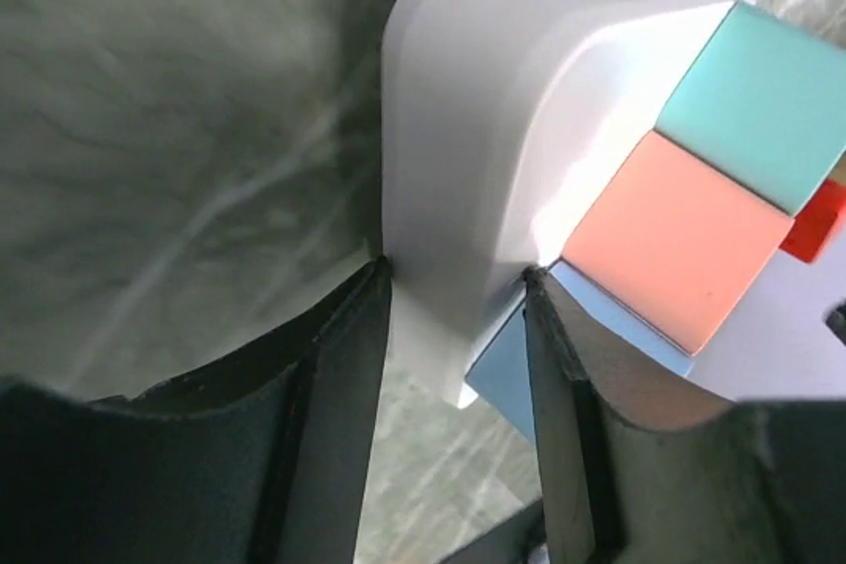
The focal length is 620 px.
if the fingers only open to 0.022m, is the block at (772, 101) too wide for them?
Answer:
yes
In this wrist photo, which way must the block at (772, 101) be shifted sideways to sit at the horizontal centre?
Answer:
left
